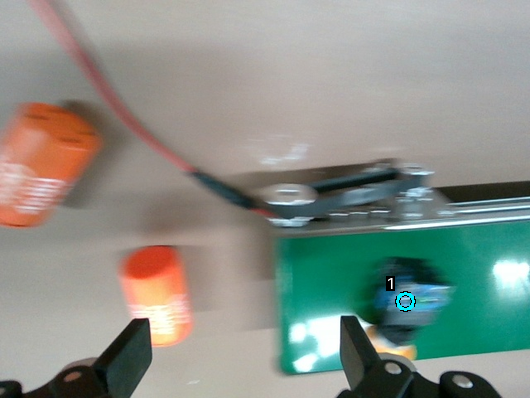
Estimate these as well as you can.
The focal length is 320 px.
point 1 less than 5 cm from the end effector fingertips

no

